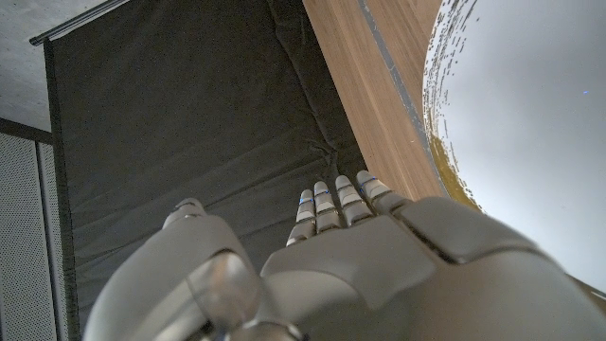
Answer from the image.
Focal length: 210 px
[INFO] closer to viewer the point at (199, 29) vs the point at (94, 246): the point at (94, 246)
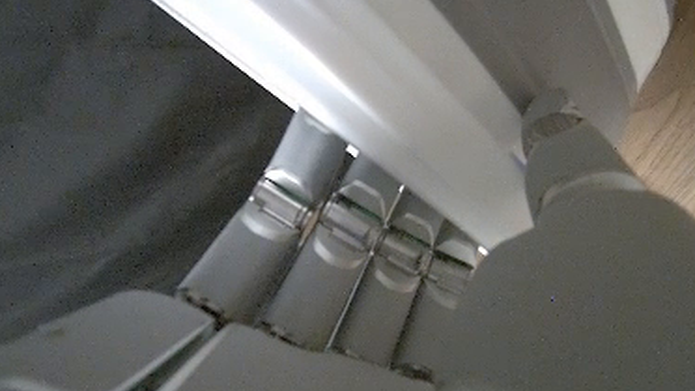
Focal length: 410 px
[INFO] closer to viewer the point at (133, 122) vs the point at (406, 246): the point at (406, 246)
